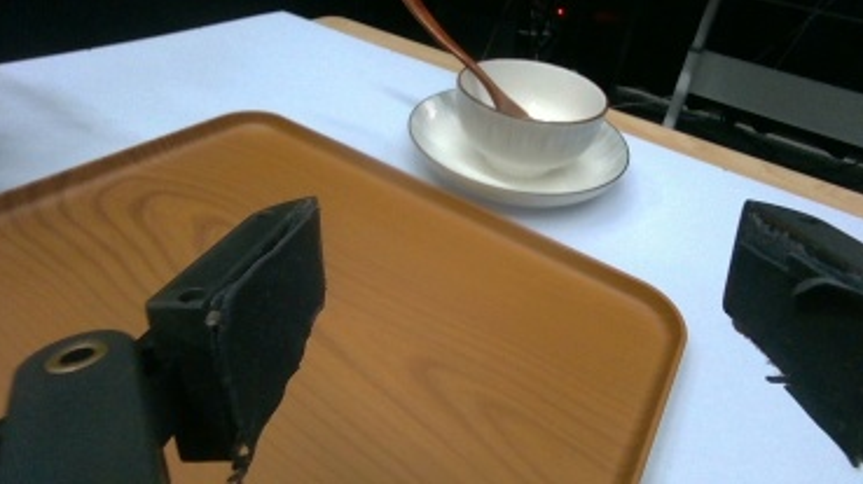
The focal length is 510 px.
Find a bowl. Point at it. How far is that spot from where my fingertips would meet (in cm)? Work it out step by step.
Where the fingertips would meet: at (514, 232), depth: about 11.2 cm
Bowl: at (527, 146), depth: about 35.7 cm
Forward = object depth - fingertip depth = 35.7 - 11.2 = 24.5 cm
Right of the fingertips: about 2.9 cm
Down from the fingertips: about -4.6 cm
Total distance = sqrt(forward^2 + right^2 + down^2) = sqrt(24.5^2 + 2.9^2 + (-4.6)^2) = 25.1 cm
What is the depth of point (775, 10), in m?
1.726
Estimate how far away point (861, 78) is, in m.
1.777
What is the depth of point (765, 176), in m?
0.511
